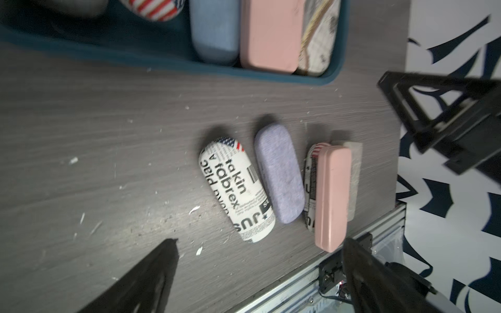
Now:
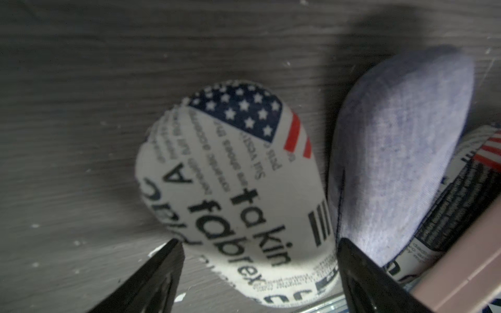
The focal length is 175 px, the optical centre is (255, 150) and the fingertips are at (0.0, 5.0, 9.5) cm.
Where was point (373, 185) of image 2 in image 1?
[267, 161]
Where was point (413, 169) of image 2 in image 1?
[277, 155]
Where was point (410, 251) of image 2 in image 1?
[310, 206]
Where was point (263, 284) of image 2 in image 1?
[239, 208]
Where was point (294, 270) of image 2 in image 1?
[248, 196]
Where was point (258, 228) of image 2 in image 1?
[233, 172]
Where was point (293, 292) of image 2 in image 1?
[252, 215]
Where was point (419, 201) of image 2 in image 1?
[288, 168]
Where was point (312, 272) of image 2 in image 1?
[255, 198]
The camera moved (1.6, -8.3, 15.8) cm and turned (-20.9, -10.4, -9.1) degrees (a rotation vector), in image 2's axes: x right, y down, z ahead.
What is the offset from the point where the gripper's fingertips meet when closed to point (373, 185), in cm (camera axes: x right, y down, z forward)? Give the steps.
In image 1: (267, 161)
Lens distortion: small
With the camera's turn undone = (267, 161) rotated by (20.9, 10.4, 9.1) degrees = (304, 100)
Parallax in y = 100 - 185 = -85 px
Pixels from centre = 100 - 150 = -50 px
Depth = (focal length * move down - pixels from centre * move ahead) / parallax = (175 * (-8.3) - (-50) * 15.8) / (-85) = (-1452.5 - (-790)) / (-85) = -662.5 / (-85) = 7.8 cm
Right of the camera: about 5.2 cm
Down from the camera: about 1.4 cm
Offset = (right, down, depth) - fingertips = (5.2, 1.4, 7.8) - (0.0, 5.0, 9.5) = (5.2, -3.6, -1.7) cm
Between the fingers? no
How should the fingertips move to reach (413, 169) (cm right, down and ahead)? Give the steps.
In image 1: (277, 155)
Lens distortion: small
With the camera's turn undone = (277, 155) rotated by (20.9, 10.4, 9.1) degrees = (317, 94)
Parallax in x = 317 - 413 = -96 px
Pixels from centre = 317 - 255 = 62 px
Depth = (focal length * move right - pixels from centre * move ahead) / parallax = (175 * 1.6 - 62 * 15.8) / (-96) = (280 - 979.6) / (-96) = -699.6 / (-96) = 7.3 cm
Right of the camera = (x - centre x) * depth / focal length = (413 - 255) * 7.3 / 175 = 6.6 cm
Down from the camera = (y - centre y) * depth / focal length = (169 - 150) * 7.3 / 175 = 0.8 cm
Offset = (right, down, depth) - fingertips = (6.6, 0.8, 7.3) - (0.0, 5.0, 9.5) = (6.6, -4.2, -2.2) cm
Between the fingers? no
